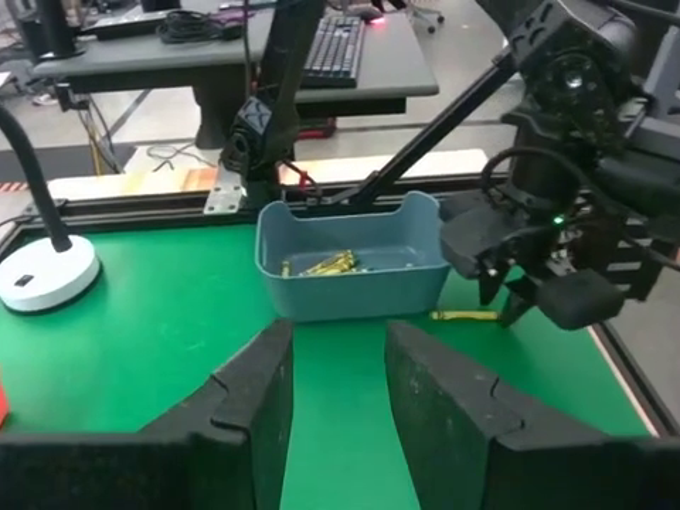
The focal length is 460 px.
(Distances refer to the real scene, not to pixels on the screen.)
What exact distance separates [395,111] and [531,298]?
0.625 metres

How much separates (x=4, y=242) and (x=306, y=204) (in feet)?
1.441

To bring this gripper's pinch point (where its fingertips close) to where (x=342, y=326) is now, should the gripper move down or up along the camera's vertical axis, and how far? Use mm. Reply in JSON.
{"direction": "down", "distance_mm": 57}

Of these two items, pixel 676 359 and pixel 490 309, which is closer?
pixel 490 309

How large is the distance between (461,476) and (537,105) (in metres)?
0.351

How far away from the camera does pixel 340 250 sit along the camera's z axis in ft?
1.940

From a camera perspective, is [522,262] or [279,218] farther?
[279,218]

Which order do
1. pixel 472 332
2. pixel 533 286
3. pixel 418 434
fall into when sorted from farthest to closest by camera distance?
1. pixel 472 332
2. pixel 533 286
3. pixel 418 434

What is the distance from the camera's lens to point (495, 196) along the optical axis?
422mm

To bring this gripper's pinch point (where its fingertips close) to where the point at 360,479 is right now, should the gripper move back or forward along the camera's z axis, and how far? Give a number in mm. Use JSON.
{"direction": "forward", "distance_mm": 259}

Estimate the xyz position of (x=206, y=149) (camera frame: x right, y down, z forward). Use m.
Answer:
(-0.834, -0.657, 2.797)

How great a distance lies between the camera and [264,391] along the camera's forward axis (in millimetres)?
68

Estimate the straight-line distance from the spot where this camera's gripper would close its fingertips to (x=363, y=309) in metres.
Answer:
0.384

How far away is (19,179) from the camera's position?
265.8 centimetres

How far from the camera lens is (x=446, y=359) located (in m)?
0.085

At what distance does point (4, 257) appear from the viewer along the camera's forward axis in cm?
60.9

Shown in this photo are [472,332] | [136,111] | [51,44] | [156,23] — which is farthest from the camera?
[136,111]

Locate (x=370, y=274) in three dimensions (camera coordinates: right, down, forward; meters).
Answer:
(0.029, 0.019, 0.452)

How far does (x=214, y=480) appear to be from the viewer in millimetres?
40

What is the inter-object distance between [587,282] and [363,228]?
0.862ft

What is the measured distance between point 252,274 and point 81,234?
11.61 inches

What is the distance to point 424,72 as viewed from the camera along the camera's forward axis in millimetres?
969

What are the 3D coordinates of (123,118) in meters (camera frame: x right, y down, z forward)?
(-1.566, -0.993, 3.198)

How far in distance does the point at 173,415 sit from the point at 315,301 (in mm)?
415

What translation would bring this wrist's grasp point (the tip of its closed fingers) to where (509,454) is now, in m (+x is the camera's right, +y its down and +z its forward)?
(0.020, 0.004, -0.053)

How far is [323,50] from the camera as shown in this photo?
3.319 feet

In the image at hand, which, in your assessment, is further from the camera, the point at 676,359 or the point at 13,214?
the point at 13,214
